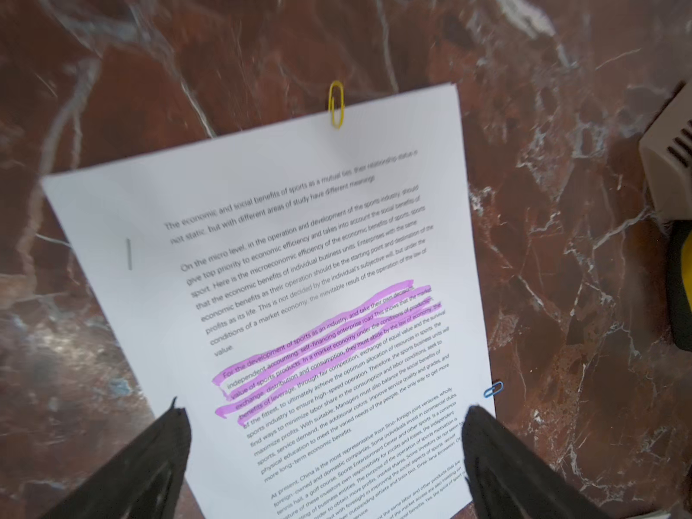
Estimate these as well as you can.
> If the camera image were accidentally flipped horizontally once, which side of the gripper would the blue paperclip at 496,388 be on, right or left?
left
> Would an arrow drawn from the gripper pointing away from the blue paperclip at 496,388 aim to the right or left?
left
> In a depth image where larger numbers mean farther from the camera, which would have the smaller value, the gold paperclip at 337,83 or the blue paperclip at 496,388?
the gold paperclip
